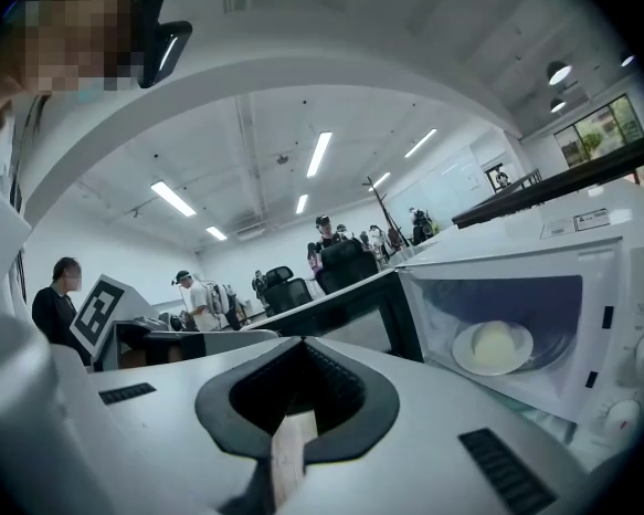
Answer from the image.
Figure out whether the spot at pixel x=348, y=115 or the spot at pixel x=243, y=271 is nearer the camera.
Answer:
spot at pixel x=348, y=115
Farther one, the spot at pixel x=175, y=197 or the spot at pixel x=451, y=155?
Answer:
spot at pixel x=451, y=155
Find the depth of the spot at pixel x=397, y=145. (Unit: m) Roughly is fine. Just the number.
Answer:
4.1
Could you estimate how far the spot at pixel x=411, y=175 is from the camera? (Unit: m) Roughly is fine. Just the number.
Answer:
4.8
What depth would a depth sensor at the camera report for the spot at pixel x=288, y=263? (Unit: m) Roughly is fine. Just the number.
Answer:
4.8
Estimate the real-world distance between the spot at pixel x=243, y=271 and the spot at pixel x=397, y=145. (Unit: m) Roughly is fine. Just the number.
Answer:
5.8
Quick check: how far is the spot at pixel x=288, y=263 from the spot at pixel x=175, y=197? (Unit: m) Roughly is fine. Just the number.
Answer:
3.3
